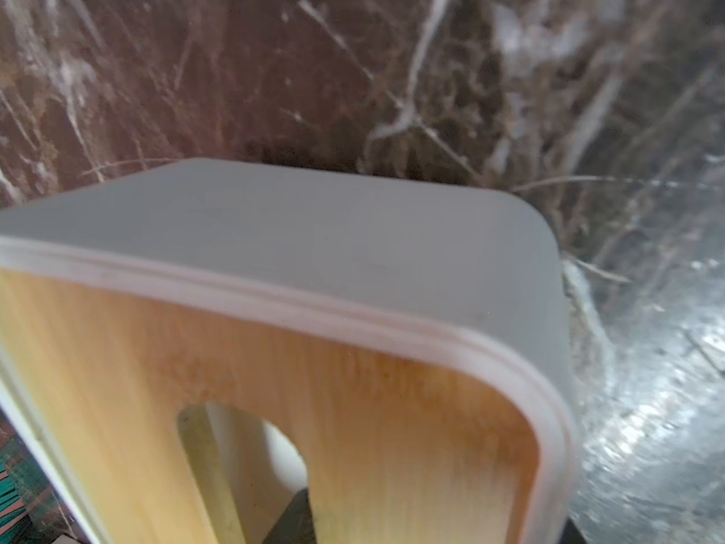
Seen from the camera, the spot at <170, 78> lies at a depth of 130 millimetres.
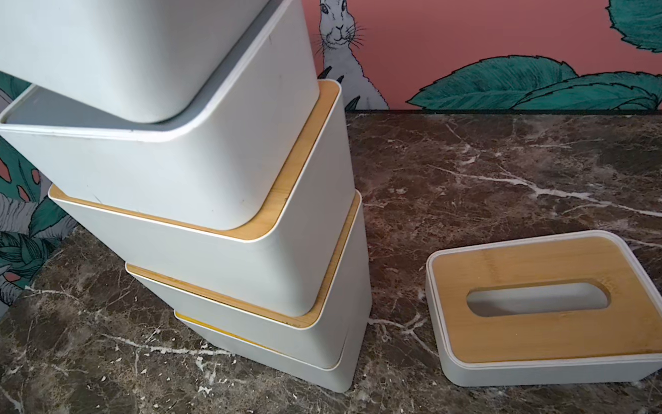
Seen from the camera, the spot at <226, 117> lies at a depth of 142 millimetres.
